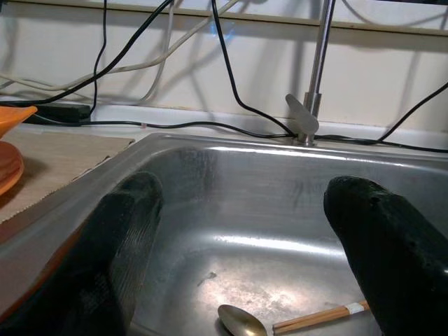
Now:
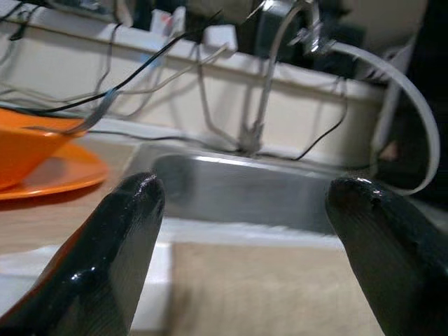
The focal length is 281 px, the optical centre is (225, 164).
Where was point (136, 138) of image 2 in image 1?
[149, 128]
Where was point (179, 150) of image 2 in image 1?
[199, 140]
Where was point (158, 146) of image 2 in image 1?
[172, 135]
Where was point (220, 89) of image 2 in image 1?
[257, 49]
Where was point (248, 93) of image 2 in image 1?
[298, 51]
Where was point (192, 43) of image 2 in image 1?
out of view
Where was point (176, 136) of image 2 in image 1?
[202, 121]
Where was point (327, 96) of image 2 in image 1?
[428, 40]
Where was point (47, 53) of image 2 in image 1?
[40, 32]
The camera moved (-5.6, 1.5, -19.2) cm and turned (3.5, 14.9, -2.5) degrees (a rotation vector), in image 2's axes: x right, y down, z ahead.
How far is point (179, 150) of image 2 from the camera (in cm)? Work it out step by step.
In image 1: (199, 140)
Lens distortion: small
Corrected for the turn = (199, 140) rotated by (-3.5, -14.9, 2.5) degrees = (123, 154)
Disparity in x = 123 - 179 = -56 px
Pixels from centre = 123 - 225 = -102 px
Depth = (focal length * move right - pixels from centre * move ahead) / disparity = (281 * (-5.6) - (-102) * (-19.2)) / (-56) = (-1573.6 - 1958.4) / (-56) = -3532 / (-56) = 63.1 cm
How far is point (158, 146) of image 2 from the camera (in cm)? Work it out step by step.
In image 1: (172, 135)
Lens distortion: small
Corrected for the turn = (172, 135) rotated by (-3.5, -14.9, 2.5) degrees = (92, 146)
Disparity in x = 92 - 158 = -66 px
Pixels from centre = 92 - 225 = -133 px
Depth = (focal length * move right - pixels from centre * move ahead) / disparity = (281 * (-5.6) - (-133) * (-19.2)) / (-66) = (-1573.6 - 2553.6) / (-66) = -4127.2 / (-66) = 62.5 cm
